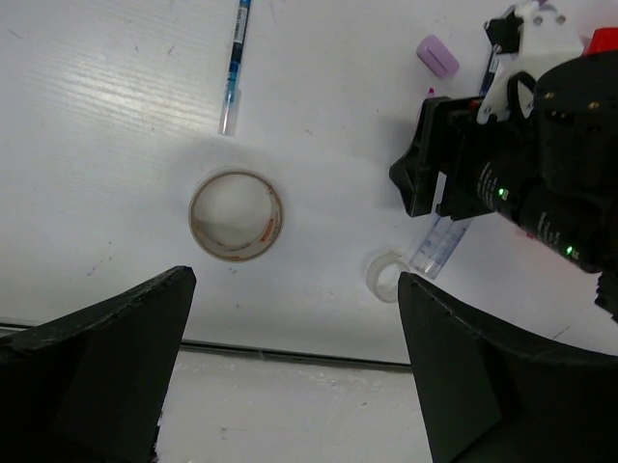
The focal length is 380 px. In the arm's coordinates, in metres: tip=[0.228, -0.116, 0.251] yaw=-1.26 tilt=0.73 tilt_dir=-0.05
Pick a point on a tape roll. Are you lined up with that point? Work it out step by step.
Tape roll: pixel (217, 235)
Where the gripper would land if it went straight down: (230, 202)
Offset right in the picture ≈ -0.014 m
Offset up in the picture ≈ -0.033 m
Picture right, in the arm's axes = (cos(yaw), sin(yaw)) = (cos(-1.26), sin(-1.26)) = (0.306, -0.952)
Picture up, in the arm's axes = (-sin(yaw), cos(yaw)) = (0.952, 0.306)
Move = offset right × picture right + offset up × picture up = -0.014 × (0.306, -0.952) + (-0.033) × (0.952, 0.306) = (-0.036, 0.003) m
New position = tip + move = (0.228, -0.116) + (-0.036, 0.003) = (0.192, -0.113) m
Length of the move = √((-0.036)² + 0.003²) = 0.036 m
Lined up (within 0.02 m)? 0.036 ≥ 0.02, so no
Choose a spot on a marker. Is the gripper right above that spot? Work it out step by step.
Marker: pixel (233, 94)
Where the gripper would land if it went straight down: (230, 202)
Offset right in the picture ≈ 0.006 m
Offset up in the picture ≈ 0.102 m
Picture right, in the arm's axes = (cos(yaw), sin(yaw)) = (cos(-1.26), sin(-1.26)) = (0.306, -0.952)
Picture up, in the arm's axes = (-sin(yaw), cos(yaw)) = (0.952, 0.306)
Move = offset right × picture right + offset up × picture up = 0.006 × (0.306, -0.952) + 0.102 × (0.952, 0.306) = (0.099, 0.025) m
New position = tip + move = (0.228, -0.116) + (0.099, 0.025) = (0.327, -0.091) m
Length of the move = √(0.099² + 0.025²) = 0.102 m
Lined up (within 0.02 m)? 0.102 ≥ 0.02, so no
